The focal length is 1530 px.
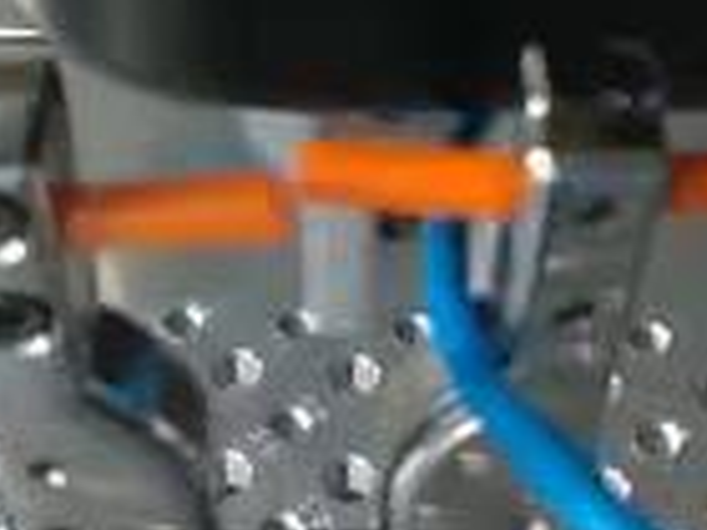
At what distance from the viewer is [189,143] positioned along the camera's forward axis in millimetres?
292

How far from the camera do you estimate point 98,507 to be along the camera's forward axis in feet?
0.266

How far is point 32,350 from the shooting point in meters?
0.070

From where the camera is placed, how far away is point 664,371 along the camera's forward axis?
0.849 feet

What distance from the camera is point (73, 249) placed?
6.7 centimetres

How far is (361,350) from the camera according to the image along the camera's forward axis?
10.28 inches

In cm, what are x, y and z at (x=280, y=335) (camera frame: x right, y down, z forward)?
(-1.3, 1.2, 26.4)

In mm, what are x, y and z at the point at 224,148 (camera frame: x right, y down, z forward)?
(-25, -22, 290)

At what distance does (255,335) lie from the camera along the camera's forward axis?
263mm

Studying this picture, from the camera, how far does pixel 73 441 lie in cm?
7.6

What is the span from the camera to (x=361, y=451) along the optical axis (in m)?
0.249
